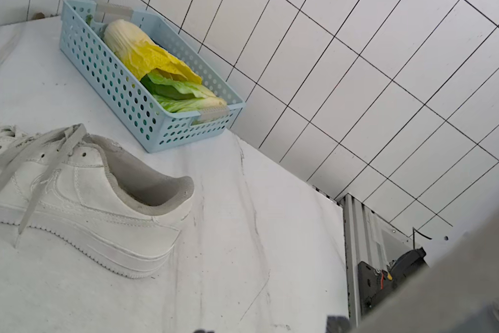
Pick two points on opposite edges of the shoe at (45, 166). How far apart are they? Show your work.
Real size ≈ 9.6 cm
Edges: (23, 230), (59, 128)
Size in the image = sqrt((59 - 23)^2 + (230 - 128)^2) = 108 px
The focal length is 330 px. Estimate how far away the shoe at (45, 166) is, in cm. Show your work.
Depth = focal length * real size / size in the image = 330 * 9.6 / 108 = 29.3 cm
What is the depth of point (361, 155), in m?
0.712
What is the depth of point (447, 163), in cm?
67.6
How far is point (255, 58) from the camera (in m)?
0.666
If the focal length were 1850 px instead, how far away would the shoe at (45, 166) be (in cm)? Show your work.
Depth = focal length * real size / size in the image = 1850 * 9.6 / 108 = 164.4 cm
